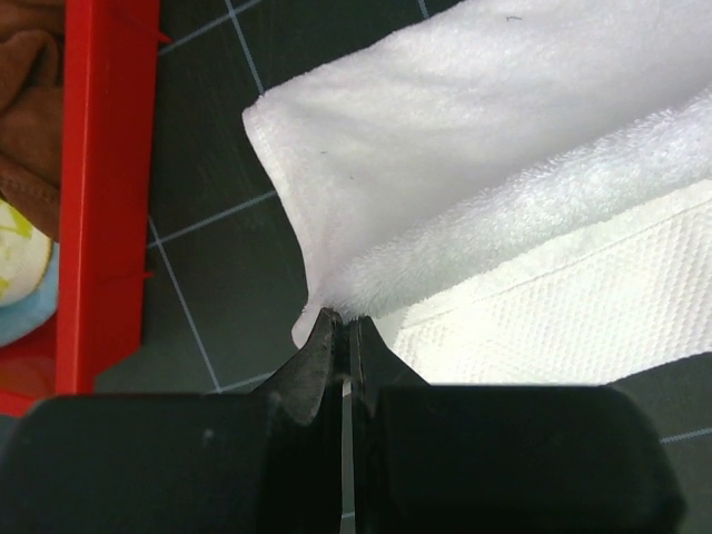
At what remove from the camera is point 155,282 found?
0.295m

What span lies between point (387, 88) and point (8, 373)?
10.73 inches

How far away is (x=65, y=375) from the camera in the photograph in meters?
0.223

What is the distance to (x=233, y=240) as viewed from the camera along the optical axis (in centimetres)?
28.0

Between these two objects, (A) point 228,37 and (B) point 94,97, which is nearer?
(B) point 94,97

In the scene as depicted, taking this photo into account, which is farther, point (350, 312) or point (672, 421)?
point (672, 421)

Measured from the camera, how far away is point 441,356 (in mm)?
255

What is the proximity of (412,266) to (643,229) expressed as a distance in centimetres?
15.5

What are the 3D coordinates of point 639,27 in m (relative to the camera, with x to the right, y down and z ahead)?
(0.139, -0.120, 0.213)

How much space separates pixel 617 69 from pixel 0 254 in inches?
15.05

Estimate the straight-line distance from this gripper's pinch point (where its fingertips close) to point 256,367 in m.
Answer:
0.161

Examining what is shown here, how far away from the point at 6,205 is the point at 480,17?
313 millimetres

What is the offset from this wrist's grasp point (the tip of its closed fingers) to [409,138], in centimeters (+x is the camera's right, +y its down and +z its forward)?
(3.2, -8.8, 8.3)

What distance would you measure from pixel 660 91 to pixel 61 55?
0.332 meters

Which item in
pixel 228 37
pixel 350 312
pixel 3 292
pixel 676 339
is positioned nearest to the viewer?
pixel 350 312

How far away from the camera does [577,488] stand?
3.0 centimetres

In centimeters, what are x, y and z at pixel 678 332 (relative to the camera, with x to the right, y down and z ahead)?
(17.4, 3.4, 23.4)

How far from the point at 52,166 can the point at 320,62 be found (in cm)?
17.2

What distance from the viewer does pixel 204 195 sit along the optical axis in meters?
0.279

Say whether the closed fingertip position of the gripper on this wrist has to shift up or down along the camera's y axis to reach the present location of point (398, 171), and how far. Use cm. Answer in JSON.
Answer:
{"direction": "up", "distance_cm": 6.9}

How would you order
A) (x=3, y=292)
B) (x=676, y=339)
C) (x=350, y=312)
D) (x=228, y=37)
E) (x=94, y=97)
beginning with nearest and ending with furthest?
(x=350, y=312)
(x=94, y=97)
(x=676, y=339)
(x=228, y=37)
(x=3, y=292)

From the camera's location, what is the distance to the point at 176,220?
286 mm

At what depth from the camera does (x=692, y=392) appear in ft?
0.793

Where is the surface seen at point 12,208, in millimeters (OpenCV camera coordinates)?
(-227, -40, 284)

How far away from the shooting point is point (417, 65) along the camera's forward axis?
0.231 metres

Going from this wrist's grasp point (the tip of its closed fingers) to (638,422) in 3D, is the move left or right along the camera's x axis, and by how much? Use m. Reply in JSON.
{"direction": "right", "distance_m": 0.025}

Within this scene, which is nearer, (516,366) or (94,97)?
(94,97)
